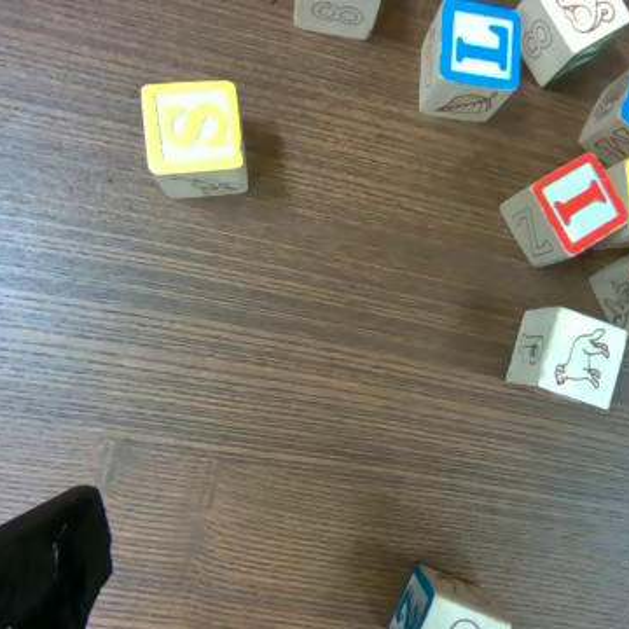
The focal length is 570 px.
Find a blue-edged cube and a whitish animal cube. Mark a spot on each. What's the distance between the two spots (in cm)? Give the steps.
Blue-edged cube: at (437, 601), depth ≈ 18.5 cm
Whitish animal cube: at (566, 357), depth ≈ 19.9 cm
Offset across the image ≈ 9.2 cm
Depth offset = 19.9 − 18.5 = 1.4 cm
Straight-line distance = √(offset across the image² + depth offset²) = √(9.2² + 1.4²) = 9.3 cm
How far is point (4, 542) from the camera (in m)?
0.071
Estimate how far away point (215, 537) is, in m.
0.203
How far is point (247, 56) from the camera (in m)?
0.216
